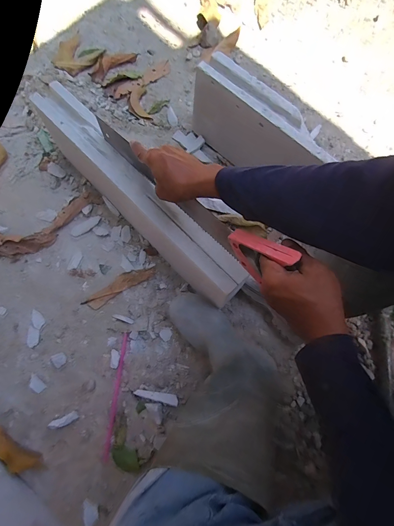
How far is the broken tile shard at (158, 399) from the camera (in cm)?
59.7
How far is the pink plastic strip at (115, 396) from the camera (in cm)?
60.4
